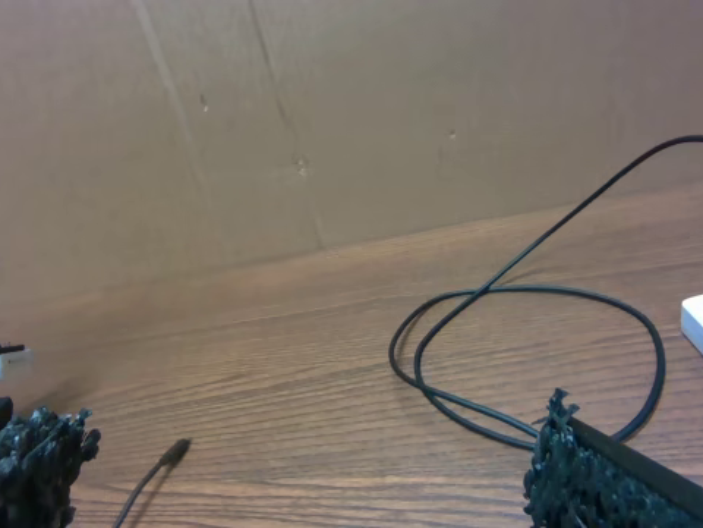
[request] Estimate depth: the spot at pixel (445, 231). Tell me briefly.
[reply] Along the camera's viewing axis, the spot at pixel (445, 231) is 24.2 in out.
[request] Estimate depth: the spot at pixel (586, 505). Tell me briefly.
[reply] Along the camera's viewing axis, the spot at pixel (586, 505) is 3.3 in out.
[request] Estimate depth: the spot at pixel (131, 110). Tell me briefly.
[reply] Along the camera's viewing axis, the spot at pixel (131, 110) is 23.8 in out.
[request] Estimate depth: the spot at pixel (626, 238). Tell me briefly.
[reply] Along the camera's viewing axis, the spot at pixel (626, 238) is 19.4 in out.
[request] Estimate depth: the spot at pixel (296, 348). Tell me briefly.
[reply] Along the camera's viewing axis, the spot at pixel (296, 348) is 18.2 in out.
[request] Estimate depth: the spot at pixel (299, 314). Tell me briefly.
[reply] Along the camera's viewing axis, the spot at pixel (299, 314) is 20.5 in out.
